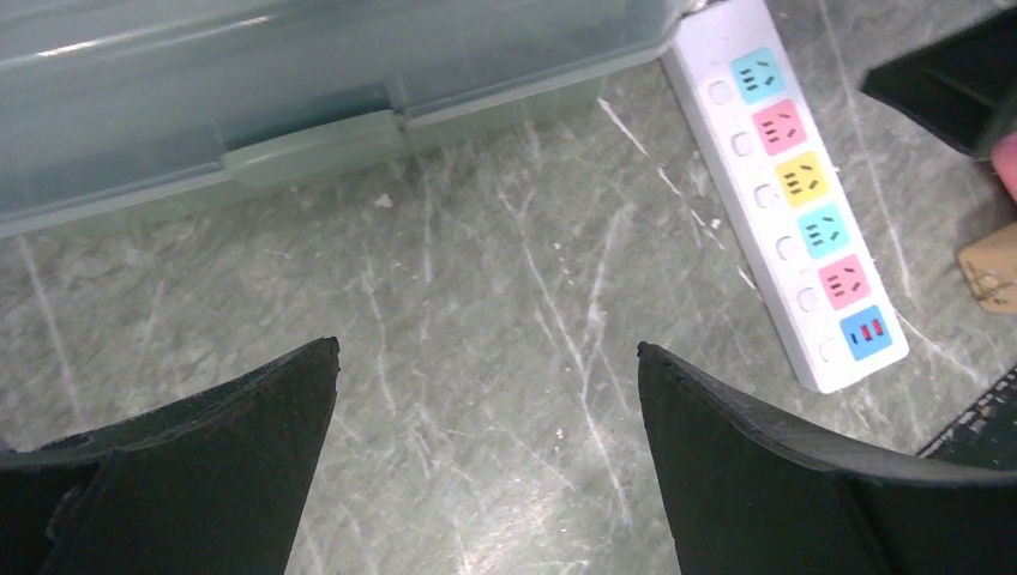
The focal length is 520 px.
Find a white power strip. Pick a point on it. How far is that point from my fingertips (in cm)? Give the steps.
Where the fingertips would meet: pixel (485, 351), depth ≈ 14.9 cm
White power strip: pixel (739, 95), depth ≈ 38.0 cm
Forward = object depth - fingertip depth = 38.0 - 14.9 = 23.1 cm
Right of the fingertips ≈ 17.8 cm
Down from the fingertips ≈ -16.2 cm
Distance = √(forward² + right² + down²) = √(23.1² + 17.8² + (-16.2)²) = 33.4 cm
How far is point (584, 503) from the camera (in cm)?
40.4
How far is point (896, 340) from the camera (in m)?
0.390
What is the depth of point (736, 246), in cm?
41.2
